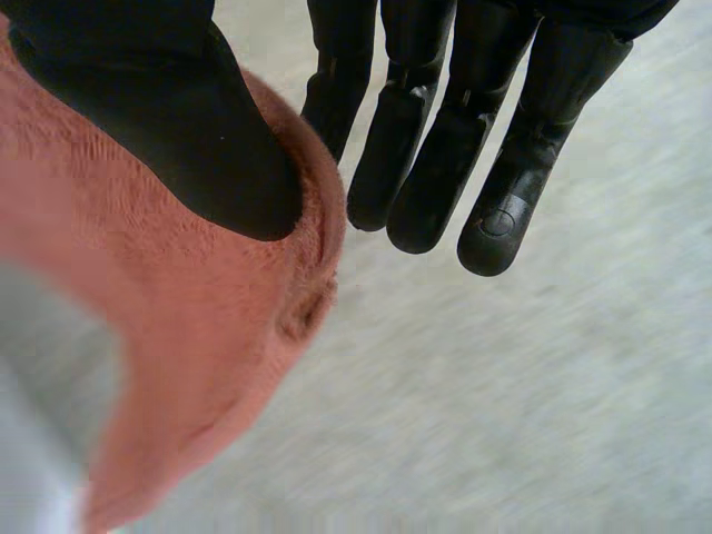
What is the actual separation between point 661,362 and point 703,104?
37.8 cm

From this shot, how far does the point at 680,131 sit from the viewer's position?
616 mm

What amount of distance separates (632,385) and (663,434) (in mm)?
66

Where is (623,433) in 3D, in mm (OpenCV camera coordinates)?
(336, 210, 537)

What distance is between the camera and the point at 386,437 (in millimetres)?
534

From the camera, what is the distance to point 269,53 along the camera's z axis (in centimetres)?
63.9

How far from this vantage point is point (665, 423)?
53.9 cm

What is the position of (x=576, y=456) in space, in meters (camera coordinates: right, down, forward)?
(0.274, 0.236, 0.530)

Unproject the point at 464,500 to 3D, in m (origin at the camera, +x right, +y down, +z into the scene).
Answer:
(0.134, 0.283, 0.520)

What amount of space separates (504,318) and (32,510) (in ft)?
1.880

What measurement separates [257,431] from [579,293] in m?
0.447

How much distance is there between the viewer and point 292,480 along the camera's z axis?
52.3 centimetres

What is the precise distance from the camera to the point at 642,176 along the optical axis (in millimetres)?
604

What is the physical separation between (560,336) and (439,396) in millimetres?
174

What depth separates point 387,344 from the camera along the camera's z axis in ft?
1.832

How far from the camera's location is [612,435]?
0.536 meters

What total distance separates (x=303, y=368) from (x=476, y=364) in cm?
21.9

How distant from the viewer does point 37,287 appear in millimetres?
573
